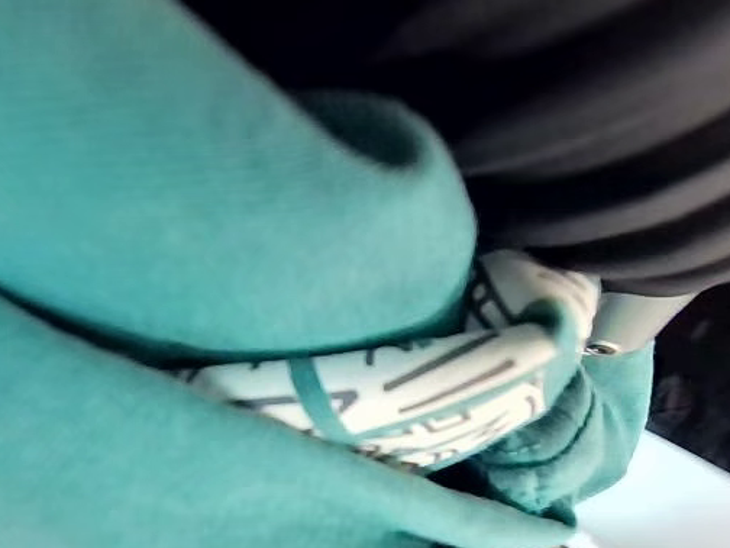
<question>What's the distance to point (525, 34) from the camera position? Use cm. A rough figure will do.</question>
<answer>The camera is 6 cm from point (525, 34).</answer>
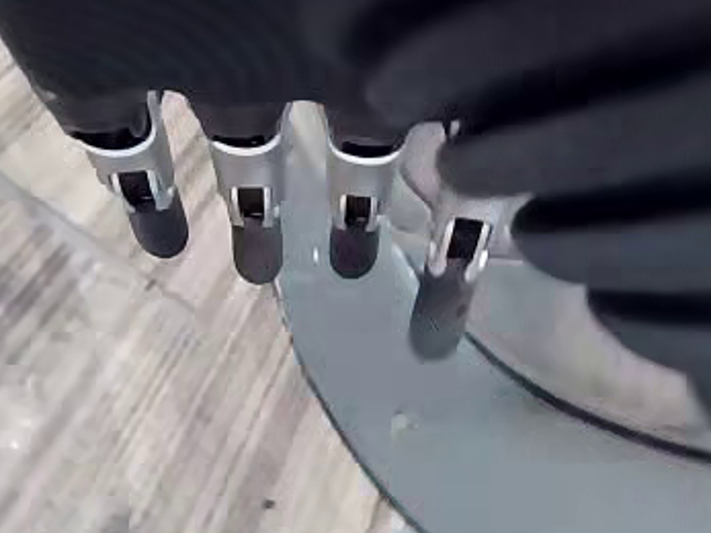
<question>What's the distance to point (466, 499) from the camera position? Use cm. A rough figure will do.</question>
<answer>The camera is 17 cm from point (466, 499).</answer>
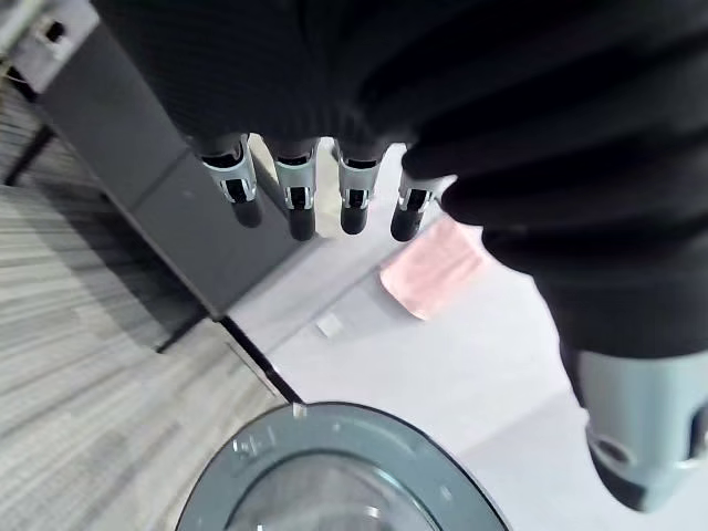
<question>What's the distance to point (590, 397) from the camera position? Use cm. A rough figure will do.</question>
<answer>The camera is 11 cm from point (590, 397).</answer>
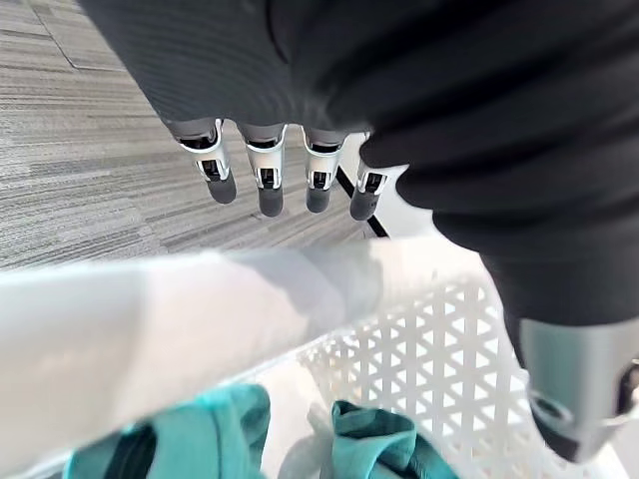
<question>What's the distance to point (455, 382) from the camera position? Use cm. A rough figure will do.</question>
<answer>The camera is 17 cm from point (455, 382).</answer>
